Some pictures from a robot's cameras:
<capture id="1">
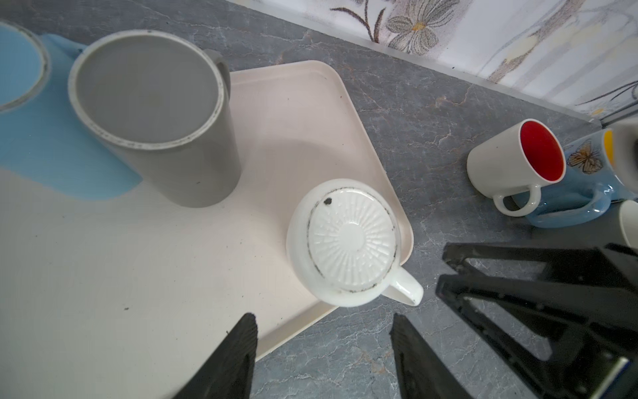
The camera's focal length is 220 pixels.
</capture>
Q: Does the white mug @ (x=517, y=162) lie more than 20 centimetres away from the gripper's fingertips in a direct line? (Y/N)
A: Y.
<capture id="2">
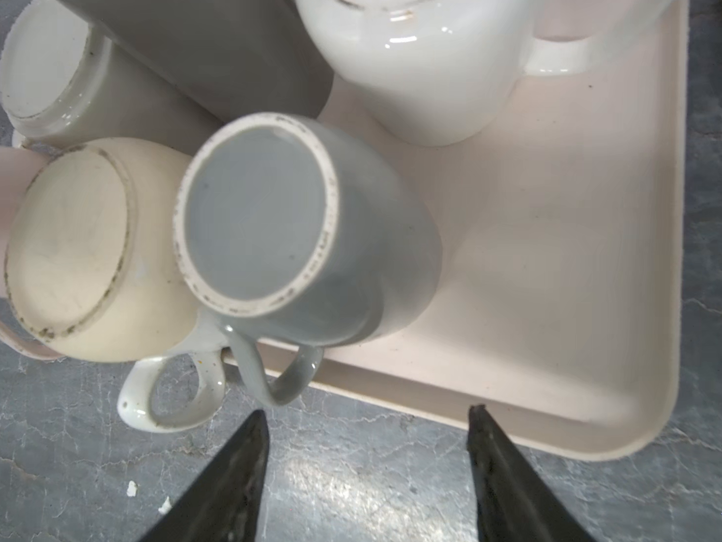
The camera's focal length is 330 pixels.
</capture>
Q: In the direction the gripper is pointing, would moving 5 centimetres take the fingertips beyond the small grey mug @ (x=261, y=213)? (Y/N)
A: Y.
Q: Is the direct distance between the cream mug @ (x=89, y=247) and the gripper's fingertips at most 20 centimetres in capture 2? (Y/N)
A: Y.
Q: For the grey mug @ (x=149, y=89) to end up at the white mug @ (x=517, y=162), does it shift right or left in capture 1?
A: right
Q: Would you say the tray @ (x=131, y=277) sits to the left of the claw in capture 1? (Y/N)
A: Y.
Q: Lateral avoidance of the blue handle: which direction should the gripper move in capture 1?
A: left
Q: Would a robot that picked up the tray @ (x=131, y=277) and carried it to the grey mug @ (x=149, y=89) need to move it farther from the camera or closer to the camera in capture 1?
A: closer
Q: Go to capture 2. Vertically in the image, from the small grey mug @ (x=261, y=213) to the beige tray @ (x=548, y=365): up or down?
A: down
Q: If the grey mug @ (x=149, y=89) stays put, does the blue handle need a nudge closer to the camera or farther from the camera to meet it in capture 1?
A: closer
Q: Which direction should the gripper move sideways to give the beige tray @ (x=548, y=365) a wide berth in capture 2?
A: left
